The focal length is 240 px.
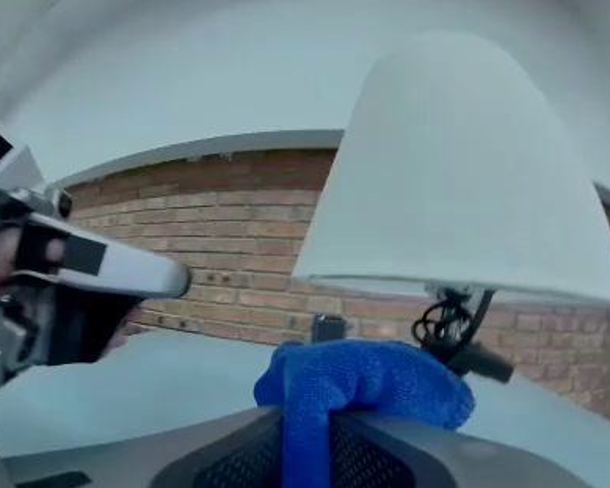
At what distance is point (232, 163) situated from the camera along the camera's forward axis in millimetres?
908

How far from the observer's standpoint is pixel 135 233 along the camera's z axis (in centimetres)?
93.0

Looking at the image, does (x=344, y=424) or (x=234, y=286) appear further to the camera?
(x=234, y=286)

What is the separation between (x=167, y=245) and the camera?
886 mm

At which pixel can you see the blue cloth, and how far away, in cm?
[342, 404], 8.2 cm

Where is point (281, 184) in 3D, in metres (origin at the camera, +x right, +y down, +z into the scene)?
(-0.083, -0.214, 0.855)

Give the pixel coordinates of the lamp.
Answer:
(463, 189)

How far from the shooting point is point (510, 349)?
61.2 cm

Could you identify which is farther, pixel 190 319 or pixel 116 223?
pixel 116 223

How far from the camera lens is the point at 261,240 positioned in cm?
82.3

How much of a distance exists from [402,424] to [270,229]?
78.1 centimetres

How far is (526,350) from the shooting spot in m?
0.600

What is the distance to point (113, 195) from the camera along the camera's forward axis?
1005 millimetres

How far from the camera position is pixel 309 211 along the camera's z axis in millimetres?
818

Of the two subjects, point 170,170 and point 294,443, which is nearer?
point 294,443

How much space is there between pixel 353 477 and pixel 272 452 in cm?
3.4

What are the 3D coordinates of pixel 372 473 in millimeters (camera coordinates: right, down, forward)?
(24, 78, 56)

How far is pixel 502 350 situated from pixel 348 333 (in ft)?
1.823

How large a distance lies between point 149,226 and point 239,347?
654 millimetres
